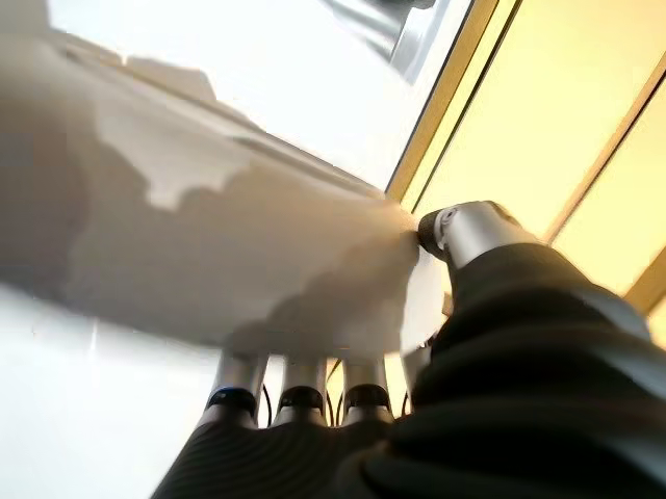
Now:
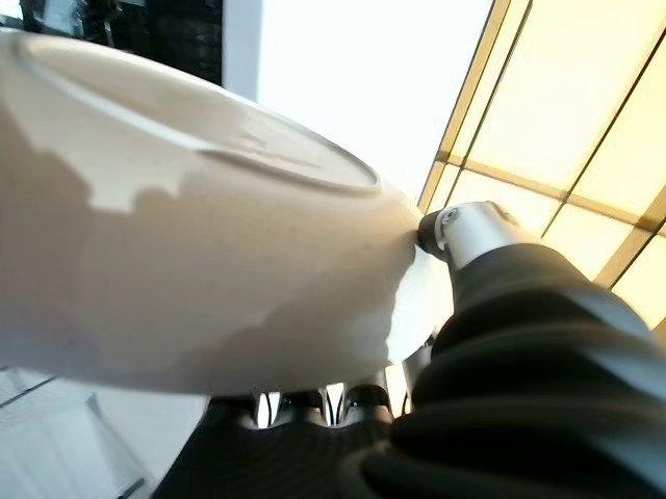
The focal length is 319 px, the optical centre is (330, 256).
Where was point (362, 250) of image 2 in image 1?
moved
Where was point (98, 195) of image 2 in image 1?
moved
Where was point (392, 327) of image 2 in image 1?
moved
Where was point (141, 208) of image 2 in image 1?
moved
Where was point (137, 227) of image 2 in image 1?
moved
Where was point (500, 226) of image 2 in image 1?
on the gripper
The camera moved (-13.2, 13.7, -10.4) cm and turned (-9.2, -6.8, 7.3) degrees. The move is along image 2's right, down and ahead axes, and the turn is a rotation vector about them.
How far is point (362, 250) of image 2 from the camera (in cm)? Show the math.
In image 1: it moved, so can't triangulate
Depth ≈ 9.4 cm
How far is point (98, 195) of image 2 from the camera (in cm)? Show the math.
In image 1: it moved, so can't triangulate
Depth ≈ 6.8 cm
